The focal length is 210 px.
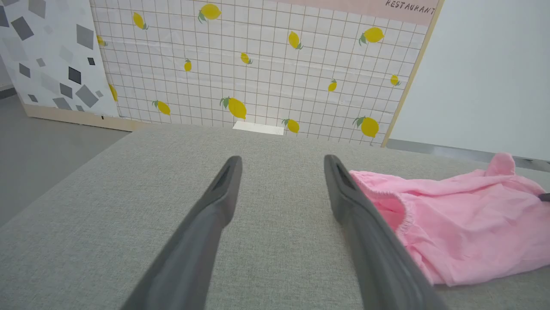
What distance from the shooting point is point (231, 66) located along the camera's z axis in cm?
84.4

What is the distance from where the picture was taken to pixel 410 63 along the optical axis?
781mm

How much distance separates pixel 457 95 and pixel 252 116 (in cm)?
97.1

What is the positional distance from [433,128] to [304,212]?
1134 mm

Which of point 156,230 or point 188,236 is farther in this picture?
point 156,230

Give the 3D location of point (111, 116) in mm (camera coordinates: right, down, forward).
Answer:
(-807, -150, 1027)

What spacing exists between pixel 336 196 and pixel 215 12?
865mm

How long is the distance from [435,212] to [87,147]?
1274mm

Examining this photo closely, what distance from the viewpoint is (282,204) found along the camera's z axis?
262 millimetres

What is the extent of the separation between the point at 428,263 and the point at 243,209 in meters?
0.197

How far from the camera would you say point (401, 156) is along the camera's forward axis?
1.347 ft

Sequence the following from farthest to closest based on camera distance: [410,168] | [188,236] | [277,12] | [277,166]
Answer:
1. [277,12]
2. [410,168]
3. [277,166]
4. [188,236]

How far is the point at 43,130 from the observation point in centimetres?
102.7

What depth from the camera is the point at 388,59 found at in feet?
2.559

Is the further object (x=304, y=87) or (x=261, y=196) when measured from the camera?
(x=304, y=87)

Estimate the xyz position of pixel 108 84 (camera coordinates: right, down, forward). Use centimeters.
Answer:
(-75.0, -28.3, 93.3)

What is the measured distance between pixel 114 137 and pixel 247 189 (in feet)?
3.484

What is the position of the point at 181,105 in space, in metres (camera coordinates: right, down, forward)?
(-0.424, -0.189, 0.958)

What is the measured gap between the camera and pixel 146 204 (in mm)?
247

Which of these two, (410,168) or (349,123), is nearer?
(410,168)

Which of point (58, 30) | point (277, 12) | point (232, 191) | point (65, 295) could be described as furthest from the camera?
point (58, 30)

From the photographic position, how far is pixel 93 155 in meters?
0.896

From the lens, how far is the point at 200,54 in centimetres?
83.0
